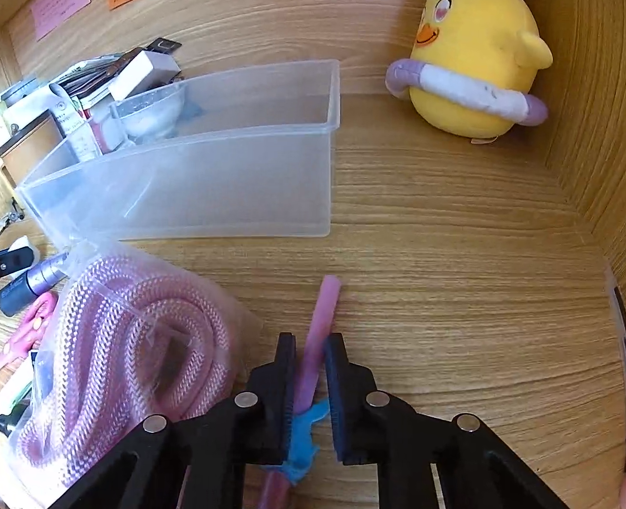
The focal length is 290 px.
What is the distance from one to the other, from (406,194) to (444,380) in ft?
0.430

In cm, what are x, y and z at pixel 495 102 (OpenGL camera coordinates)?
(13.4, 11.3, -16.5)

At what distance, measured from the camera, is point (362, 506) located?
0.266 ft

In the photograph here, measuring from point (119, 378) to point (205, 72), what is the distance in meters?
0.396

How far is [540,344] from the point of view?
0.116 meters

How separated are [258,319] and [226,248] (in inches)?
2.28

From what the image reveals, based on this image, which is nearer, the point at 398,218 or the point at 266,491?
the point at 266,491

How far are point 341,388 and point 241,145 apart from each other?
0.366ft

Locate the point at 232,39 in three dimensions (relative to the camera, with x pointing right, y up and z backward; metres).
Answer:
(-0.102, 0.281, -0.298)

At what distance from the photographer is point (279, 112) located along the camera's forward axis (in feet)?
0.865

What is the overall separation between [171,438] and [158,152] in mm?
132

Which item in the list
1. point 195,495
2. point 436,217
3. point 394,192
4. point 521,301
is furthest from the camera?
point 394,192

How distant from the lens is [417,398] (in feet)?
0.361

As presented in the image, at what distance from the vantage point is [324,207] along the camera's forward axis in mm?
159

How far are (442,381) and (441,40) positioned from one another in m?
0.252

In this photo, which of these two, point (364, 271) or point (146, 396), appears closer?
point (146, 396)

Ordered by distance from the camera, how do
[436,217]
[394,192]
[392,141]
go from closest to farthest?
[436,217], [394,192], [392,141]

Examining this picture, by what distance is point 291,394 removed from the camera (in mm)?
88

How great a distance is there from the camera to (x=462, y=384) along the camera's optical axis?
0.111m

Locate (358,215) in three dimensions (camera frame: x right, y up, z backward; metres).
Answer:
(0.030, 0.026, -0.189)

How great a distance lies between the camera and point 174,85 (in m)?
0.237

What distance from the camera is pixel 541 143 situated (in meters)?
0.226

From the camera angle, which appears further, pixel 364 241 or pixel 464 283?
pixel 364 241
